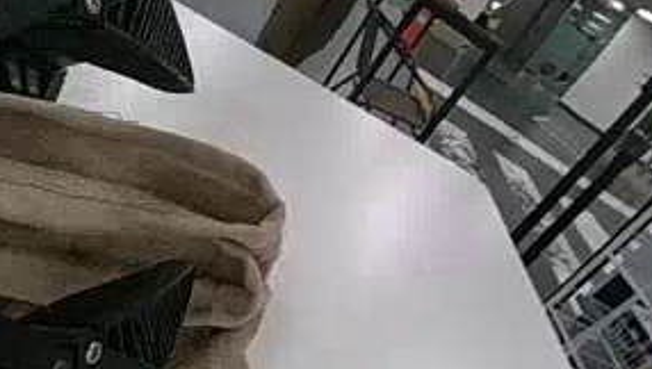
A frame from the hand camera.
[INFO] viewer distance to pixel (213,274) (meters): 0.273
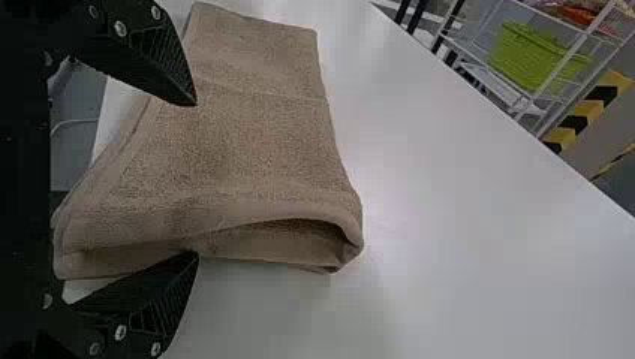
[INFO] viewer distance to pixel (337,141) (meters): 0.335
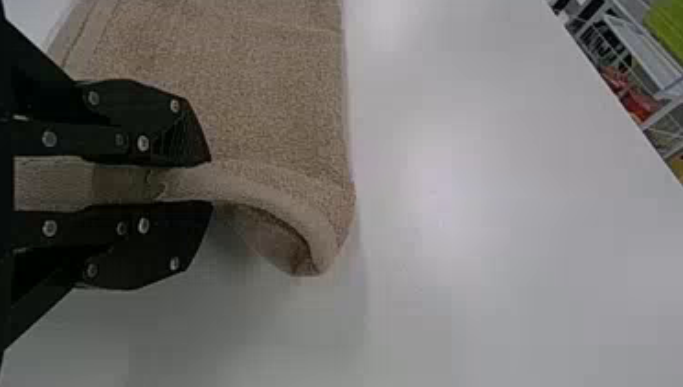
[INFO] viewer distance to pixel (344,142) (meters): 0.262
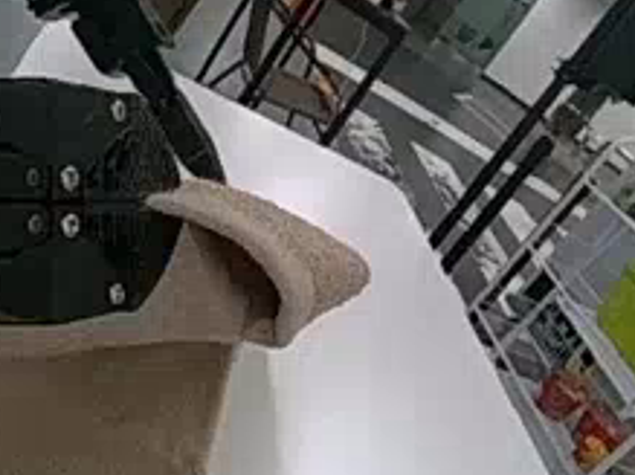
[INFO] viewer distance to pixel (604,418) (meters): 1.670
